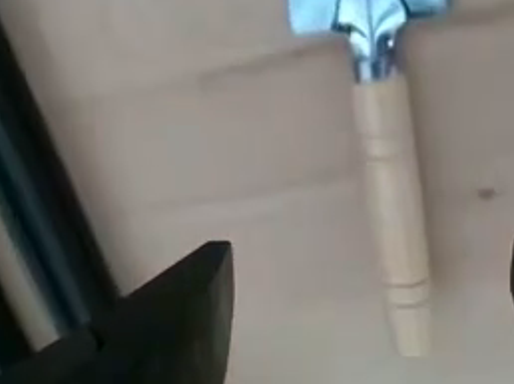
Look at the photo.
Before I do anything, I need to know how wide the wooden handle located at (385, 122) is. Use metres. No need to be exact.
For the wooden handle located at (385, 122), the width is 0.02 metres.
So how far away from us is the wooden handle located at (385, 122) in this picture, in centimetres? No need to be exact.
Along the camera's viewing axis, the wooden handle located at (385, 122) is 21 centimetres out.
